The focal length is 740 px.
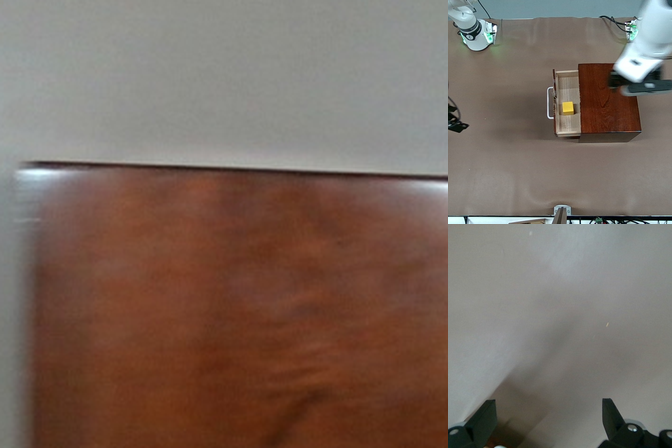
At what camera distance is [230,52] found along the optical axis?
591 mm

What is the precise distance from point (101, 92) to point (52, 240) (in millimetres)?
238

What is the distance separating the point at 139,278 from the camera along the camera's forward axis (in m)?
0.383

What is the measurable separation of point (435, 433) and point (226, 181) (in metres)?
0.174

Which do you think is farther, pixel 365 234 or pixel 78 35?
pixel 78 35

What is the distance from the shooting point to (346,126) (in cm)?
59.5

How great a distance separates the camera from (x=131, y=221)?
15.03 inches

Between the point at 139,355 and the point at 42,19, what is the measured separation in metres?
0.324

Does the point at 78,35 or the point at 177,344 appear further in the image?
the point at 78,35

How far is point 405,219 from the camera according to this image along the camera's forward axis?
1.253ft

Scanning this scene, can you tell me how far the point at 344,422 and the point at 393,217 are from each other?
0.111 metres

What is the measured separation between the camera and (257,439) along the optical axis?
0.388 m

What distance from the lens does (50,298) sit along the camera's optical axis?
1.259 feet

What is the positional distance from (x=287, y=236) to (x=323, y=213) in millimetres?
22

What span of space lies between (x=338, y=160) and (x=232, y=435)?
27.8 centimetres

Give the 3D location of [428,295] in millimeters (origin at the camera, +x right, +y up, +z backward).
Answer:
(105, -37, -384)

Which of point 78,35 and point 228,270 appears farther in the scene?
point 78,35

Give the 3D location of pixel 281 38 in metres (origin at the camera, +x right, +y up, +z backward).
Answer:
(0.045, 0.145, -0.591)

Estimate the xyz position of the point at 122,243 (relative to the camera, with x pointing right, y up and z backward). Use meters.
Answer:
(-0.053, -0.011, -0.383)

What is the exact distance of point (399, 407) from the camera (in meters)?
0.388

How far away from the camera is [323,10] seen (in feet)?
1.938
